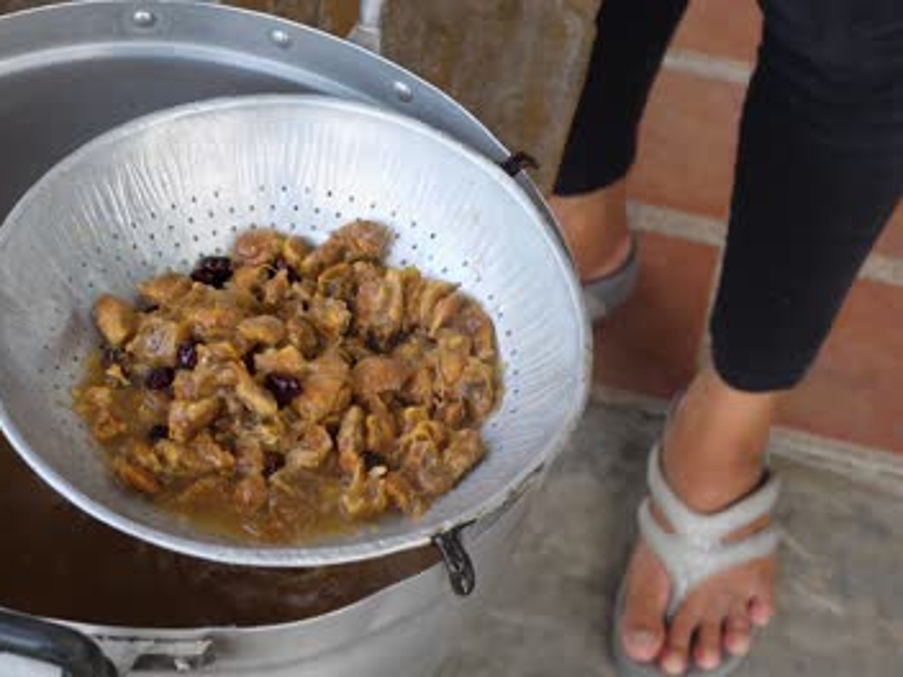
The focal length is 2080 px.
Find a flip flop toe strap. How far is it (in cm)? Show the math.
Location: (704, 532)
Edges: (645, 537), (773, 529)
Apparent size = sqrt((773 - 645)^2 + (537 - 529)^2) = 128 px
Physical size: about 8.5 cm
Depth = focal length * physical size / apparent size = 2080 * 8.5 / 128 = 138.1 cm
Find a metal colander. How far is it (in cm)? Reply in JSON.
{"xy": [296, 193], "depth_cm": 111.2}
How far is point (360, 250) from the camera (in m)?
1.09
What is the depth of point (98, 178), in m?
1.07
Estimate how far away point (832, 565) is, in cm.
144.5
